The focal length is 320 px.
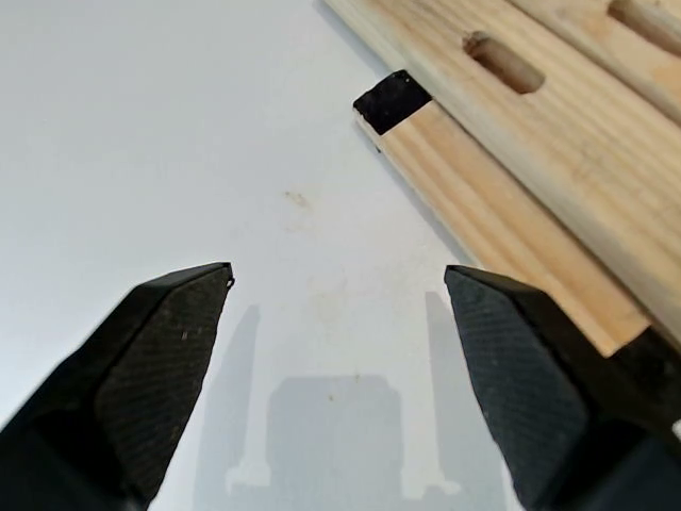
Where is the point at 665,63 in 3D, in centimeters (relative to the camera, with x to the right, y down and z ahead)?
(11.5, -7.0, 11.0)

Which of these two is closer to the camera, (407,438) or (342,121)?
(407,438)

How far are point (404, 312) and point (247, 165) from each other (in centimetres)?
10.6

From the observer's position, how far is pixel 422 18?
0.14 metres

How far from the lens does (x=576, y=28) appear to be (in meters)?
0.12

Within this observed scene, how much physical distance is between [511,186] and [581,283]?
4.1cm

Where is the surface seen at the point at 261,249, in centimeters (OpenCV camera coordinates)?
(-3.6, -0.6, 14.9)

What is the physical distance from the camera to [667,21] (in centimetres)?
11.1

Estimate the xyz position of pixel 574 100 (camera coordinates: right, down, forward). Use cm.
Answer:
(8.4, -5.8, 11.5)

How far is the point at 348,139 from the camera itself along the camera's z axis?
0.507 feet

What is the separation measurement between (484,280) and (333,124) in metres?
0.11

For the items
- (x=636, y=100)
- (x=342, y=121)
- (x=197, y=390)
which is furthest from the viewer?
(x=342, y=121)

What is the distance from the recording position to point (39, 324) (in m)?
0.16

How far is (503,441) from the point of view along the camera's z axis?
69 millimetres

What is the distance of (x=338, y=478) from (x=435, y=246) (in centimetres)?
9.4

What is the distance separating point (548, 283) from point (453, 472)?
0.07 m

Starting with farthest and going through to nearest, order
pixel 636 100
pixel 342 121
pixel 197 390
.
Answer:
pixel 342 121 > pixel 636 100 > pixel 197 390

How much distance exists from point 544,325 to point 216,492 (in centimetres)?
12.4

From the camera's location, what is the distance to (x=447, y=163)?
13.1cm

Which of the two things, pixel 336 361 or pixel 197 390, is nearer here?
pixel 197 390

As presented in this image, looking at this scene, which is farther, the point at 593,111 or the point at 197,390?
the point at 593,111

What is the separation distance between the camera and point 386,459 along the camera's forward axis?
4.45 inches

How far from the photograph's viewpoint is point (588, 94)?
0.12 meters
